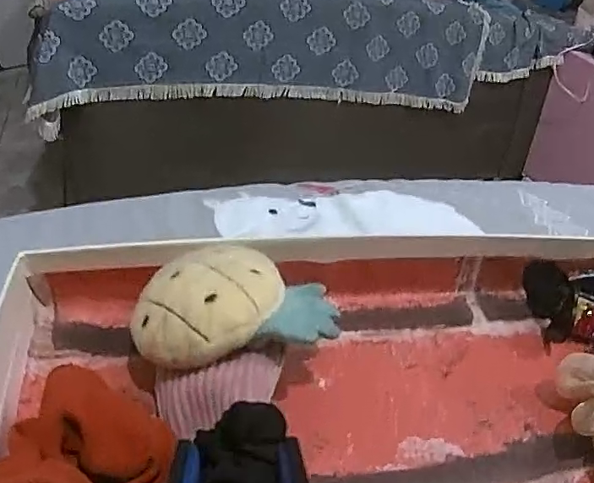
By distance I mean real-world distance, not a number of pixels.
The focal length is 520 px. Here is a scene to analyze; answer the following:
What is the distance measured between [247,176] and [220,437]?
1.439 meters

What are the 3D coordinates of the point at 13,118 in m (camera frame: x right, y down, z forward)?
(-1.338, -0.639, 2.204)

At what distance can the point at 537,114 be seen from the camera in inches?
70.12

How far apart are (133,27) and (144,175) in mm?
430

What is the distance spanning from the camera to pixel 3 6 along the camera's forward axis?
8.347 feet

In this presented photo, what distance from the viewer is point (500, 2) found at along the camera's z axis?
2175 mm

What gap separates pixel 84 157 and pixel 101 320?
1.216 m

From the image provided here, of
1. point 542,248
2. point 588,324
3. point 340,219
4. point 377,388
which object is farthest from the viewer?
point 340,219

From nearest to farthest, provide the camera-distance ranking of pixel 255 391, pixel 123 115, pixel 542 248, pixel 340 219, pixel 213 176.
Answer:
pixel 255 391
pixel 542 248
pixel 340 219
pixel 123 115
pixel 213 176

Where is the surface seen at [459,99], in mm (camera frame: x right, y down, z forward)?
(532, -471, 1602)

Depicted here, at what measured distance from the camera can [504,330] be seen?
0.769 ft

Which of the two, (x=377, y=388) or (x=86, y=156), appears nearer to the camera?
(x=377, y=388)

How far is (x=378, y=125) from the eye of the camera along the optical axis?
156.9 cm

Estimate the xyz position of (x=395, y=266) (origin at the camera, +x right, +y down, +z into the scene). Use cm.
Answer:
(4.5, 1.1, 23.9)

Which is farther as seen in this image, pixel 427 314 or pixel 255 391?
pixel 427 314

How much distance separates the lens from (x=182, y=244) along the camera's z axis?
0.693ft

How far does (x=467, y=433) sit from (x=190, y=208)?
0.612 ft

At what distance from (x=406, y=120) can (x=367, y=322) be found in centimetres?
146.5

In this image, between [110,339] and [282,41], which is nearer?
[110,339]

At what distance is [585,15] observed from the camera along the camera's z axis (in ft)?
6.613

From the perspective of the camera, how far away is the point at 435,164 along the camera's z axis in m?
1.751

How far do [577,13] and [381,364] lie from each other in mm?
2548

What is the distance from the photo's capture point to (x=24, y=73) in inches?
107.96
